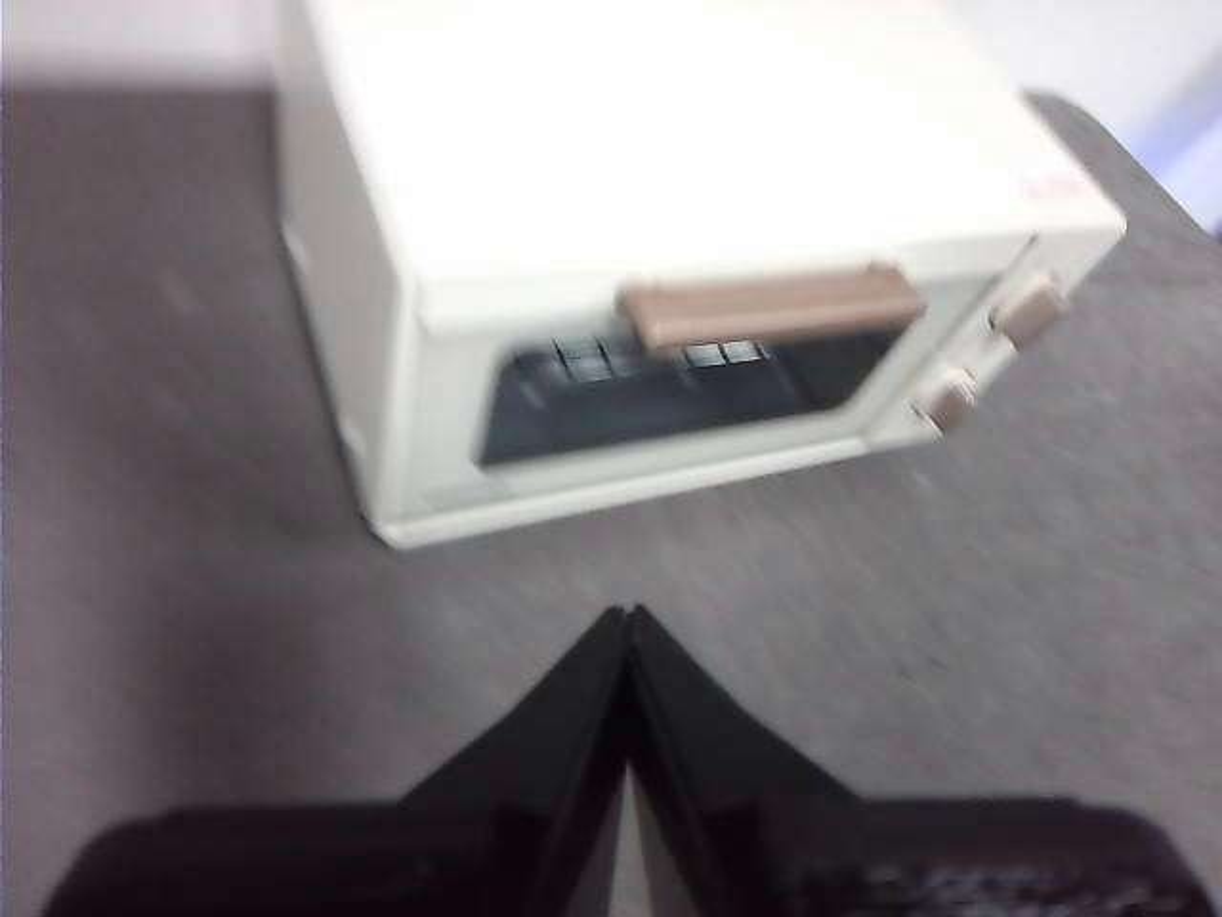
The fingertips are 30 centimetres off the table.
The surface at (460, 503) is 5 centimetres above the table.
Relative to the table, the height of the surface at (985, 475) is 0 centimetres.
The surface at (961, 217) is 21 centimetres above the table.
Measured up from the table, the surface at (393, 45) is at 21 centimetres.
